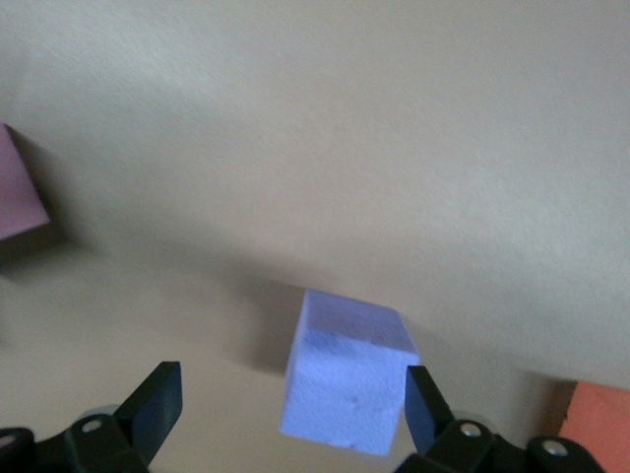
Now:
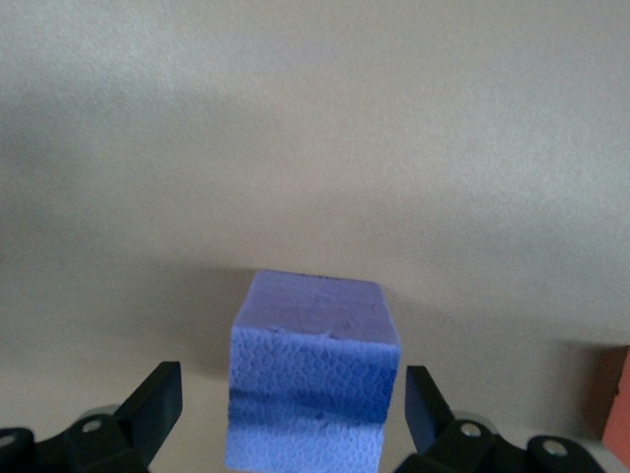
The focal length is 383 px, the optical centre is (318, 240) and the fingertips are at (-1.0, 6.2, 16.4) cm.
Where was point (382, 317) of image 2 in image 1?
[403, 334]
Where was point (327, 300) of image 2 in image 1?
[362, 317]
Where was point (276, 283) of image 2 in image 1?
[323, 300]
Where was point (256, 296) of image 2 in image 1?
[312, 307]
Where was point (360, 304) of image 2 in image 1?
[386, 323]
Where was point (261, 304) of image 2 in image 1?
[317, 313]
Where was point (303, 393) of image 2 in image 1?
[347, 382]
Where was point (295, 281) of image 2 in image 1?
[337, 301]
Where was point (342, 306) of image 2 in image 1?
[373, 323]
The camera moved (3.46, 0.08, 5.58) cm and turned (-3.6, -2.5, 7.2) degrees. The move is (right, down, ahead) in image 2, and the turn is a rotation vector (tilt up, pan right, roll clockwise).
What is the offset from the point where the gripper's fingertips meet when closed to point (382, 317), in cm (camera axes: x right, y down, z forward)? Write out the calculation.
In image 1: (403, 334)
Lens distortion: small
With the camera's turn undone = (403, 334) rotated by (3.6, 2.5, -7.2) degrees = (429, 297)
Disparity in x = 429 - 382 = 47 px
Pixels from centre = 429 - 318 = 111 px
Depth = (focal length * move right - pixels from centre * move ahead) / disparity = (383 * 3.46 - 111 * 5.58) / 47 = (1325.18 - 619.38) / 47 = 705.8 / 47 = 15.0 cm
Right of the camera = (x - centre x) * depth / focal length = (382 - 318) * 15.0 / 383 = 2.5 cm
Down from the camera = (y - centre y) * depth / focal length = (317 - 240) * 15.0 / 383 = 3.0 cm
Offset = (right, down, depth) - fingertips = (2.5, 3.0, 15.0) - (-1.0, 6.2, 16.4) = (3.5, -3.2, -1.4) cm
Would the fingertips close on that exact spot? no
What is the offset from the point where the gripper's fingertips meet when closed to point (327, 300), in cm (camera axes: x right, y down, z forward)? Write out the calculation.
In image 1: (362, 317)
Lens distortion: small
With the camera's turn undone = (362, 317) rotated by (3.6, 2.5, -7.2) degrees = (386, 286)
Disparity in x = 386 - 327 = 59 px
Pixels from centre = 386 - 318 = 68 px
Depth = (focal length * move right - pixels from centre * move ahead) / disparity = (383 * 3.46 - 68 * 5.58) / 59 = (1325.18 - 379.44) / 59 = 945.74 / 59 = 16.0 cm
Right of the camera = (x - centre x) * depth / focal length = (327 - 318) * 16.0 / 383 = 0.4 cm
Down from the camera = (y - centre y) * depth / focal length = (300 - 240) * 16.0 / 383 = 2.5 cm
Offset = (right, down, depth) - fingertips = (0.4, 2.5, 16.0) - (-1.0, 6.2, 16.4) = (1.4, -3.7, -0.4) cm
Would the fingertips close on that exact spot? no
